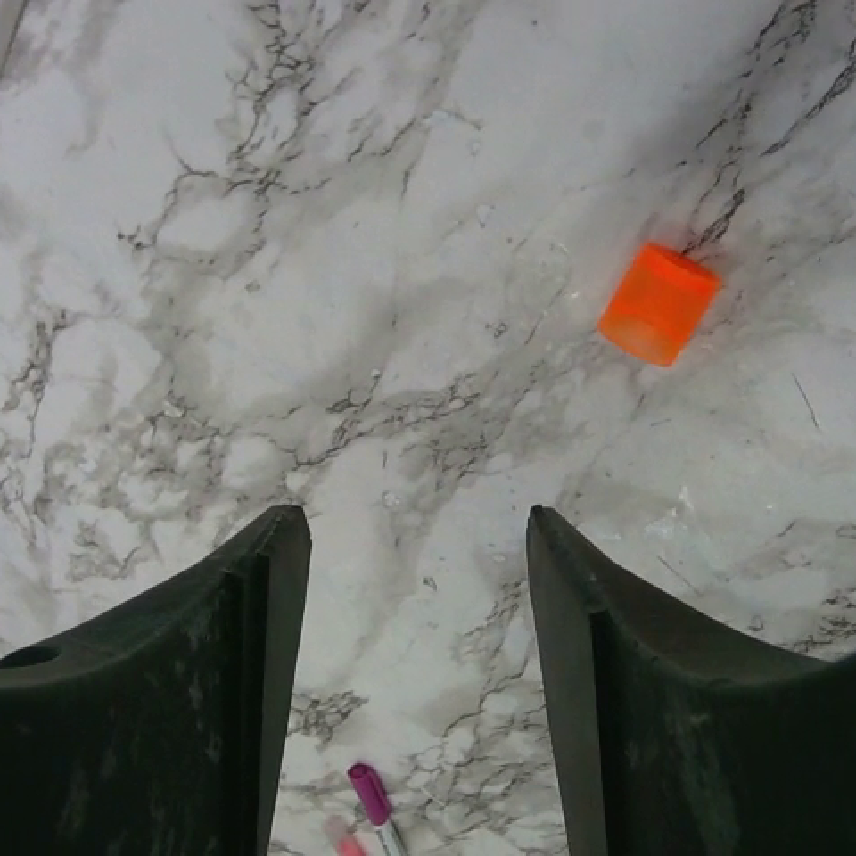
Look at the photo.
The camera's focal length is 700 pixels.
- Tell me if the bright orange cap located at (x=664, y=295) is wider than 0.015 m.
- Yes.
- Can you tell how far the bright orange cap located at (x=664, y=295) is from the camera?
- Around 0.209 m.
